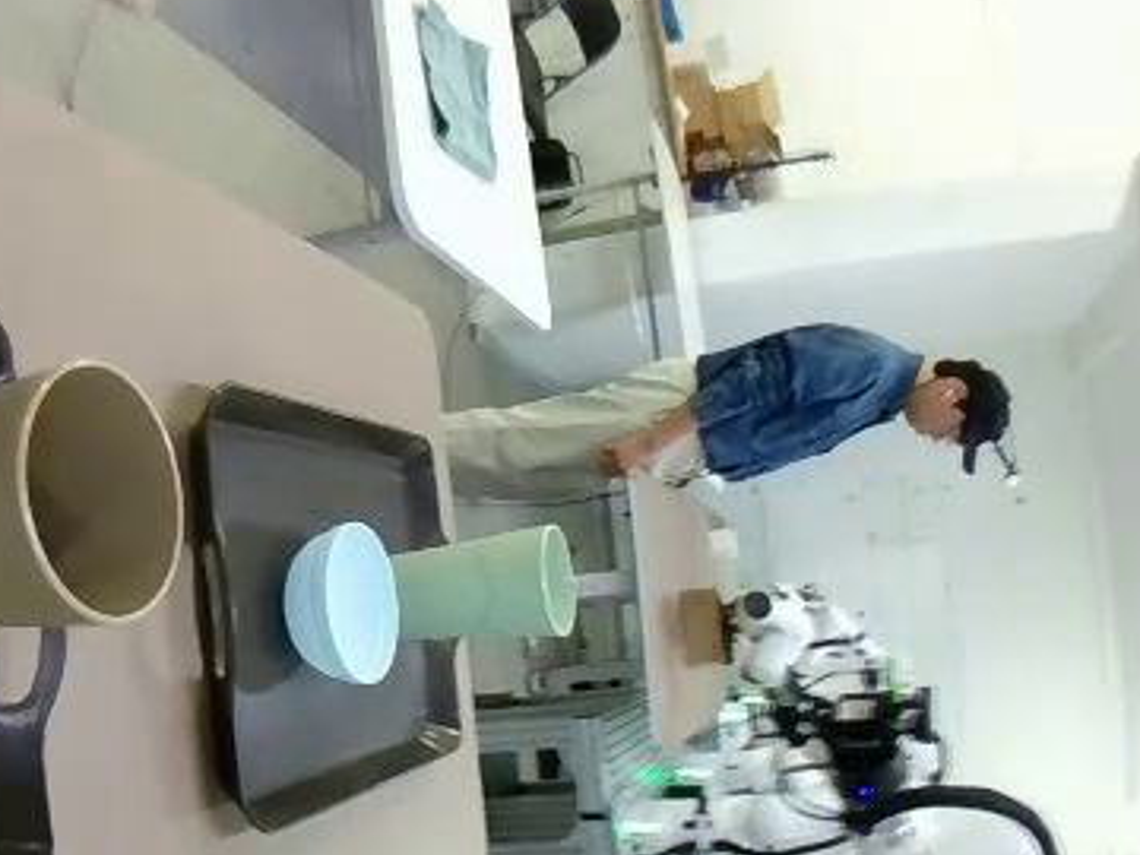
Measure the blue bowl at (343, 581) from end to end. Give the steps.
True span ~ 10.4 cm
Edges: (342, 527), (342, 679)
Span in the image = 679 - 527 = 152 px
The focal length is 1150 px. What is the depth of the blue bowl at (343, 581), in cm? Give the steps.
Depth = focal length * true span / span in the image = 1150 * 10.4 / 152 = 78.7 cm
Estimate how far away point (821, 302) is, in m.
4.48
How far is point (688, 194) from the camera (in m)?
4.27
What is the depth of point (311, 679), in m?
0.82
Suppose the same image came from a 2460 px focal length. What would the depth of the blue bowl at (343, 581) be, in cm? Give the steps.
Depth = focal length * true span / span in the image = 2460 * 10.4 / 152 = 168.3 cm
